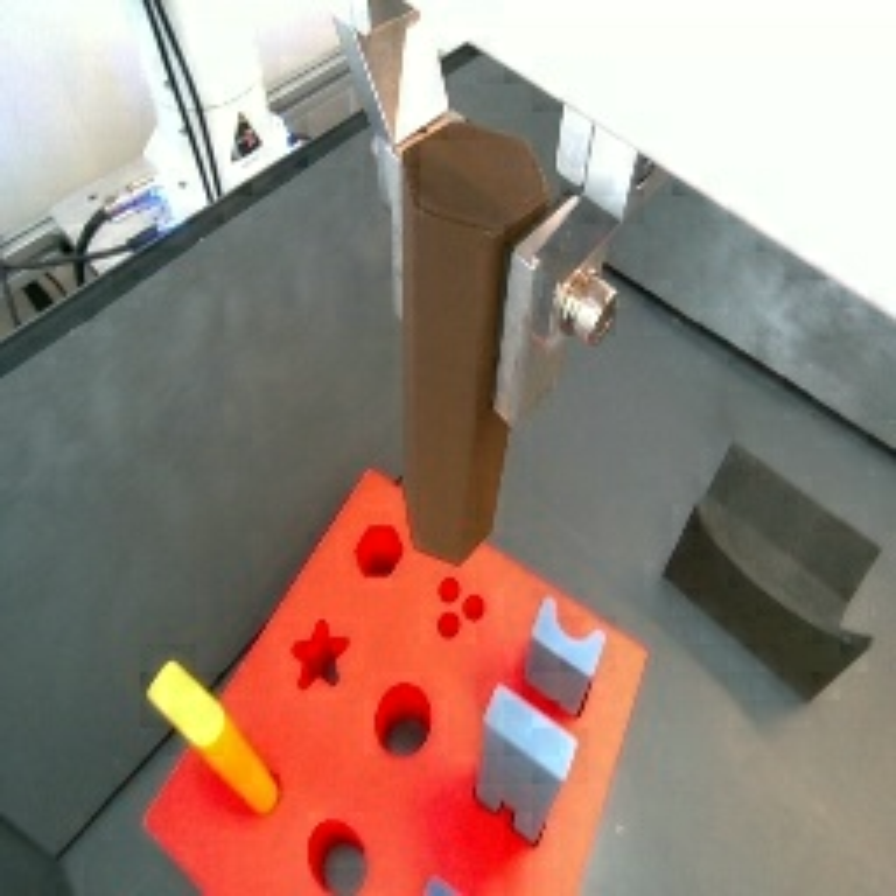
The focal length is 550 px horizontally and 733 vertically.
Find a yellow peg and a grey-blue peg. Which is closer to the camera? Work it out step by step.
Yellow peg: pixel (208, 736), depth ≈ 24.6 cm
Grey-blue peg: pixel (565, 652), depth ≈ 31.5 cm
Compare the depths: 24.6 < 31.5
Closer: yellow peg
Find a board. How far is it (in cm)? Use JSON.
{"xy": [404, 684], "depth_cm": 36.0}
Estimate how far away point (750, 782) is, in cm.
37.4
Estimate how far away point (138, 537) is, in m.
0.378
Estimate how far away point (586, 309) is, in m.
0.108
